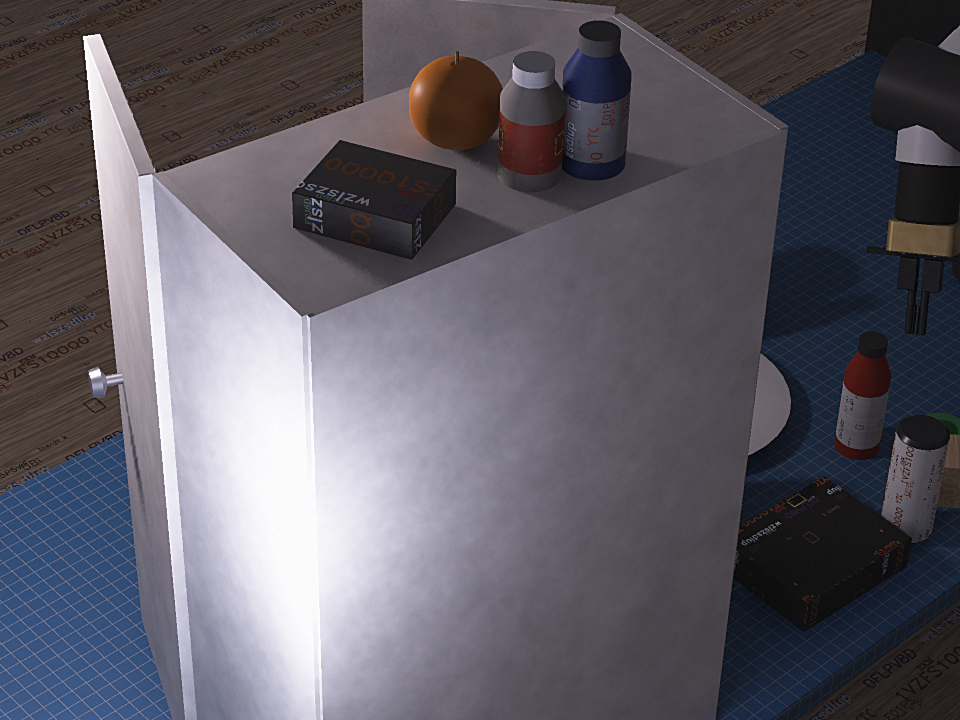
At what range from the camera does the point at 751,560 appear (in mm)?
2230

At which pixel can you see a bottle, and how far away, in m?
(531, 125), 1.602 m

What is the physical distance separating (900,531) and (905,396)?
10.79 inches

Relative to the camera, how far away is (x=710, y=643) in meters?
2.033

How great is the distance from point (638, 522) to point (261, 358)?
1.366ft

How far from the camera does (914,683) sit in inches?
126.78

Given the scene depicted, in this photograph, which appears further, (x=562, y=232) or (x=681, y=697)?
(x=681, y=697)

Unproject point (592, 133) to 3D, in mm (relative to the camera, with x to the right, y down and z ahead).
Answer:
(81, -163, 1625)

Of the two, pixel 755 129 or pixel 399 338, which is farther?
pixel 755 129

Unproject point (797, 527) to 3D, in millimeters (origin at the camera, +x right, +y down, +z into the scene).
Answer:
(318, 168, 2269)

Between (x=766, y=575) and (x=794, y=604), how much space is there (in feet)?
0.133

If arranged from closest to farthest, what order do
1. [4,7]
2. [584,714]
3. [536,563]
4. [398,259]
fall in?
[398,259] → [536,563] → [584,714] → [4,7]

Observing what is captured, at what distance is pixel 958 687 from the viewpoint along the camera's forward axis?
321.6cm

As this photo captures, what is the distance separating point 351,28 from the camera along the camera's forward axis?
15.246 ft

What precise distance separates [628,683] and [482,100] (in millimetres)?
601

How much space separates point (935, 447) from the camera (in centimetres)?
223.1

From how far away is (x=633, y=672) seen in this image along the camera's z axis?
198.3 cm

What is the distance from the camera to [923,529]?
7.543 feet
